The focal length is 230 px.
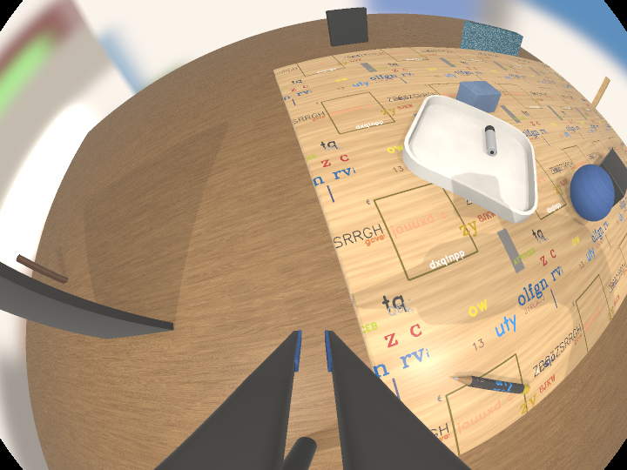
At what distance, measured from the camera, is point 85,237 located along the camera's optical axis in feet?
4.680

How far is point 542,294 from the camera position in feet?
0.476

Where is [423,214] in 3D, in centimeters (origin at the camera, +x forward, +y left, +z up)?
(20.4, -10.5, 2.0)

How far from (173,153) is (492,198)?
2.018 meters

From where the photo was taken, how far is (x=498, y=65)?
1.090 ft

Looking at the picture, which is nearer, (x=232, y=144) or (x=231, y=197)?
(x=231, y=197)

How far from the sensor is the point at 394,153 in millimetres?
242

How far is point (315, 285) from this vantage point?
0.959 metres

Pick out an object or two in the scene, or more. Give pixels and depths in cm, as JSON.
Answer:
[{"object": "pencil", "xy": [494, 385], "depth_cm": 12.0}, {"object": "battery", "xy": [490, 141], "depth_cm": 21.2}, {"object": "tray", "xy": [468, 159], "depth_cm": 22.0}, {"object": "box", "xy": [479, 95], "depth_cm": 22.3}]

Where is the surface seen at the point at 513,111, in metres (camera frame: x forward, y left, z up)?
(0.254, -0.344, 0.212)

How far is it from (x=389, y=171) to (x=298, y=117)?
6.12 inches

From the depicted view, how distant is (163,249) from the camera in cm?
117.7

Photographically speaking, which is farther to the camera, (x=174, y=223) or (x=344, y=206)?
(x=174, y=223)

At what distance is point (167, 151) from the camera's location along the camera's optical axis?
162.1 cm

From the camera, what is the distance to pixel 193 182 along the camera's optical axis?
1.365 meters

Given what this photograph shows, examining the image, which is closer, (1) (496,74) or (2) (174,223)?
(1) (496,74)

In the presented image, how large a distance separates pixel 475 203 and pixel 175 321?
125.4 cm

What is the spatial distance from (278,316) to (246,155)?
99.8cm
